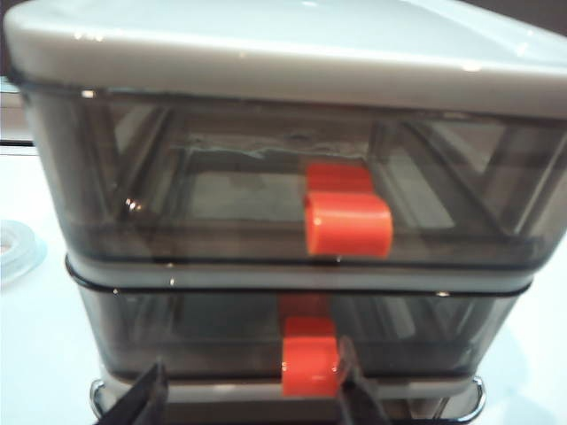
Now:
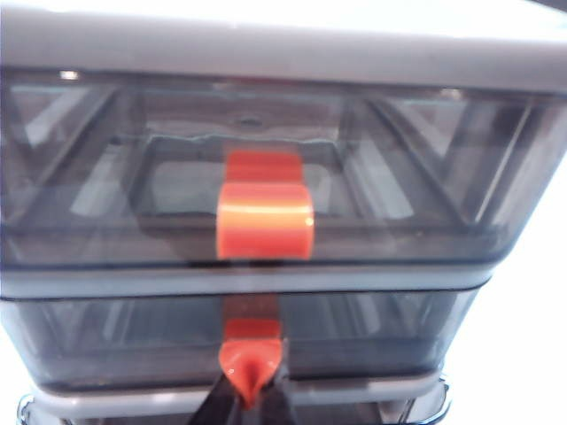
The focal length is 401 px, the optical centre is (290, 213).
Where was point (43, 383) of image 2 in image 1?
[117, 368]
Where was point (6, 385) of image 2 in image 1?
[61, 375]
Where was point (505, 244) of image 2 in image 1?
[544, 253]
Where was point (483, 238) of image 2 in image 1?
[523, 247]
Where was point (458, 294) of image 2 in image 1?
[496, 300]
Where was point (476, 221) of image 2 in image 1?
[515, 232]
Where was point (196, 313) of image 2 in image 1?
[261, 307]
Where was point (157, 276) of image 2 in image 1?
[235, 271]
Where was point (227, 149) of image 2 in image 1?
[311, 162]
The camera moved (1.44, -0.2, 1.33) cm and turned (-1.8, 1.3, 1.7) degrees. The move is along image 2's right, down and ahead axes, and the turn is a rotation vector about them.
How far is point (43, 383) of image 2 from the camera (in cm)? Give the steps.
In image 1: (117, 368)
Lens distortion: small
Without the rotation = (117, 368) rotated by (1.8, -1.3, -1.7) degrees = (113, 360)
Shift in x = 113 - 43 = 70 px
Pixels from centre = 113 - 290 = -177 px
Depth = (focal length * move right - pixels from centre * move ahead) / shift = (401 * 1.44 - (-177) * 1.33) / 70 = (577.44 - (-235.41)) / 70 = 812.85 / 70 = 11.6 cm
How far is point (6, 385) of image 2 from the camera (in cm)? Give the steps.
In image 1: (61, 375)
Lens distortion: small
Without the rotation = (61, 375) rotated by (1.8, -1.3, -1.7) degrees = (56, 369)
Shift in x = 56 - 6 = 50 px
Pixels from centre = 56 - 290 = -234 px
Depth = (focal length * move right - pixels from centre * move ahead) / shift = (401 * 1.44 - (-234) * 1.33) / 50 = (577.44 - (-311.22)) / 50 = 888.66 / 50 = 17.8 cm
